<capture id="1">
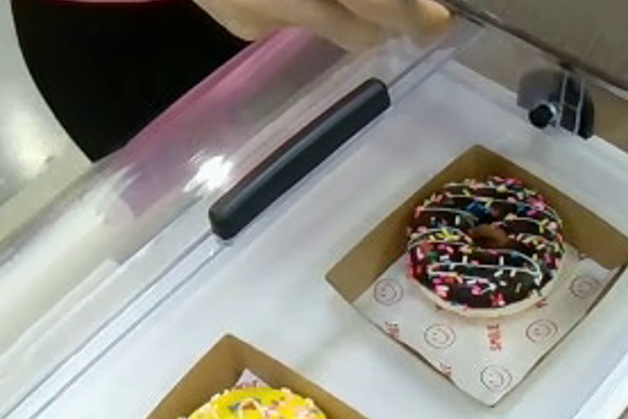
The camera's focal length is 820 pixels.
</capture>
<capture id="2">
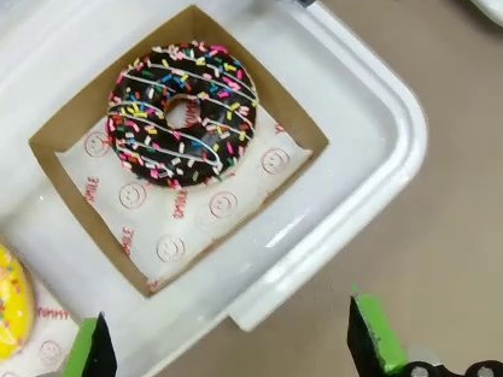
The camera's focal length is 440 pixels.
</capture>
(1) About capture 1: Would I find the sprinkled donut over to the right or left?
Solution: right
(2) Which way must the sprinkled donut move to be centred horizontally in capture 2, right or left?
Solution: right
